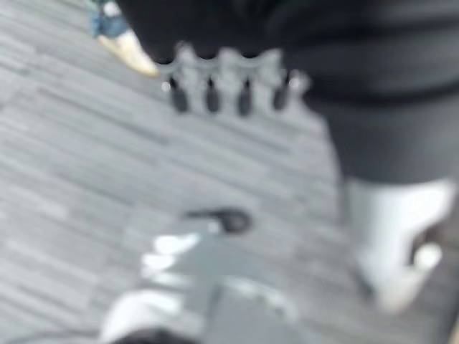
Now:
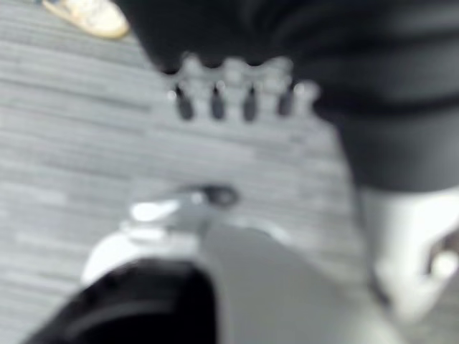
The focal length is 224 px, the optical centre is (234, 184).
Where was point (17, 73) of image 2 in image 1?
[55, 88]
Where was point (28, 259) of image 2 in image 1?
[10, 267]
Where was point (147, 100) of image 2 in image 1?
[169, 134]
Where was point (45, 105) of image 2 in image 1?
[73, 121]
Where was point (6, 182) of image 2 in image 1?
[13, 185]
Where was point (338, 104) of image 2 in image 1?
on the gripper
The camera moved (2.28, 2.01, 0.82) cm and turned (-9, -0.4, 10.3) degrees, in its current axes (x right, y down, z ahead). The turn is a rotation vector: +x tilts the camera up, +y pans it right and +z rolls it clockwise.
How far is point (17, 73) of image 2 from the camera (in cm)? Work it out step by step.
In image 1: (55, 88)
Lens distortion: small
With the camera's turn undone = (55, 88) rotated by (9, 0.4, -10.3) degrees = (26, 81)
Parallax in x = 26 − 17 = 9 px, too small to triangulate
Depth by eye ≈ 61.8 cm
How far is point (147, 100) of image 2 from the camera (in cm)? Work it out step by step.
In image 1: (169, 134)
Lens distortion: small
With the camera's turn undone = (169, 134) rotated by (9, 0.4, -10.3) degrees = (156, 109)
Parallax in x = 156 − 147 = 9 px, too small to triangulate
Depth by eye ≈ 62.7 cm
